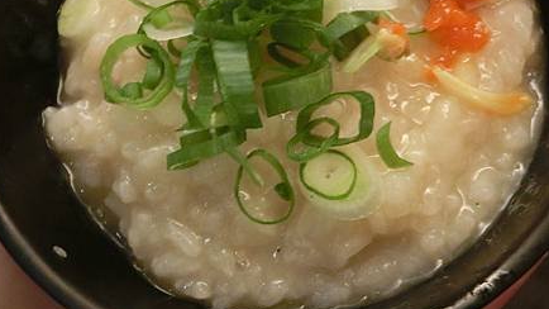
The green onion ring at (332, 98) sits 231mm from the camera.
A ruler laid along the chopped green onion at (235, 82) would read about 17mm.
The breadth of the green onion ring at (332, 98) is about 10mm.
